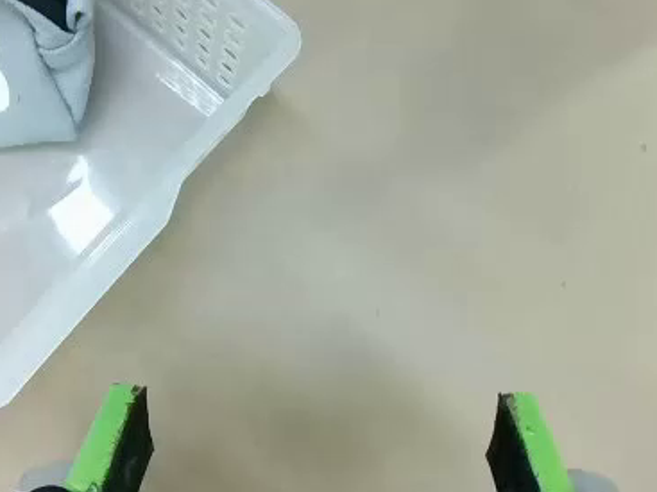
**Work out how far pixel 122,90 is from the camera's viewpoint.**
25.5 cm

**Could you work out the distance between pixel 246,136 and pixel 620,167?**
18.4 cm

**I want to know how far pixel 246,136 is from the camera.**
26.4 cm

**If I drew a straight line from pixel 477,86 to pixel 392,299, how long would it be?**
10.6 cm

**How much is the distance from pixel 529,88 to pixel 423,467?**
18.0 cm

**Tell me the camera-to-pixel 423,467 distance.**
26.2 cm

